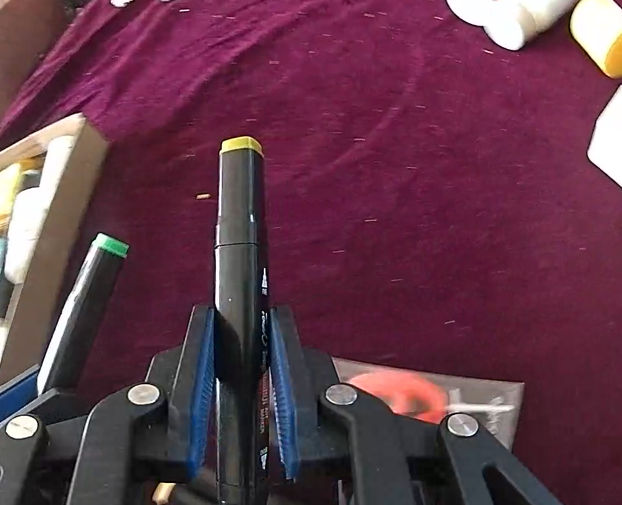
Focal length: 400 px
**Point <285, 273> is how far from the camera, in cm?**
Around 19.1 cm.

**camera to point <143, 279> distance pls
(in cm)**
Its depth is about 21.7 cm.

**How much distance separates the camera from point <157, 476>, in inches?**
It's 2.6 in away.

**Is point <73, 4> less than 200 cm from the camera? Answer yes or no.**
Yes.

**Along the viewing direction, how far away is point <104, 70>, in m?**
Close to 0.369 m.

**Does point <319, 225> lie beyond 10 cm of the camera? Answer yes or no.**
Yes.

